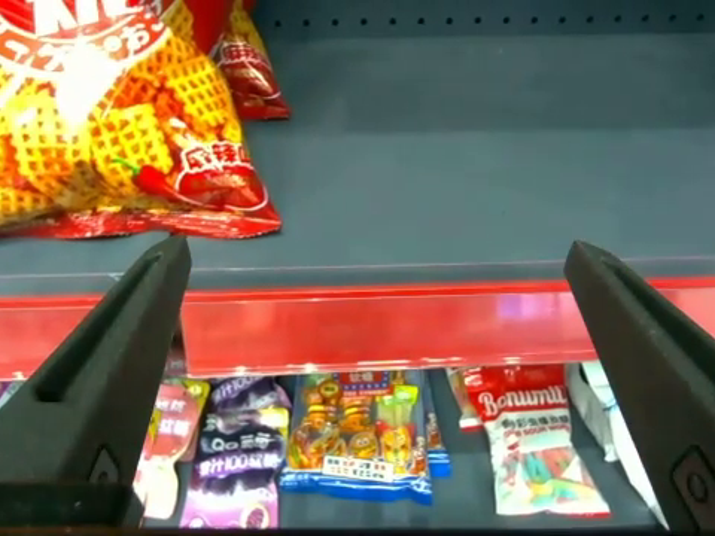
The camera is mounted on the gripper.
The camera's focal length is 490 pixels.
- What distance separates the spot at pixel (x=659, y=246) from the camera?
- It's about 9.9 in away.
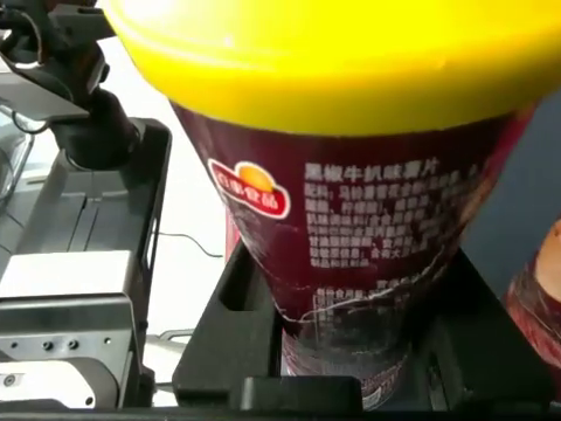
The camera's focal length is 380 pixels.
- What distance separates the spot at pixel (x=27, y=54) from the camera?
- It's about 14.6 in away.
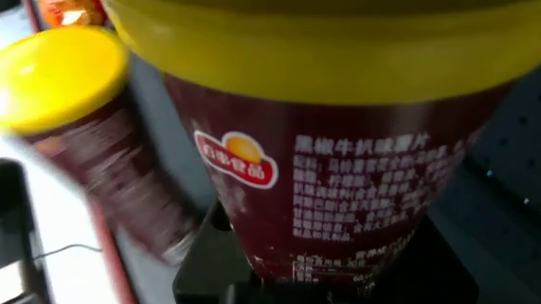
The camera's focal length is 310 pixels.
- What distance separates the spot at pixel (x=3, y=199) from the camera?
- It's about 19.5 in away.
